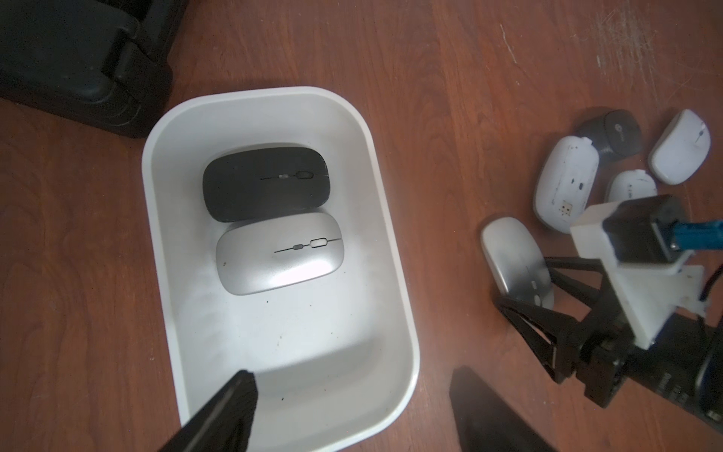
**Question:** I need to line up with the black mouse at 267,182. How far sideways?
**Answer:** 7.7 centimetres left

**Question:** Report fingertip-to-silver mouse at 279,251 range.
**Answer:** 13.9 centimetres

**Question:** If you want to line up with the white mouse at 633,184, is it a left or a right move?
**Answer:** right

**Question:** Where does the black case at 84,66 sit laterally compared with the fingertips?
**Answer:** 18.3 centimetres left

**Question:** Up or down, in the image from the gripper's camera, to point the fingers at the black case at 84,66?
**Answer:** up

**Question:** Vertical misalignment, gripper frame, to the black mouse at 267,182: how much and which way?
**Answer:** 2.4 centimetres up

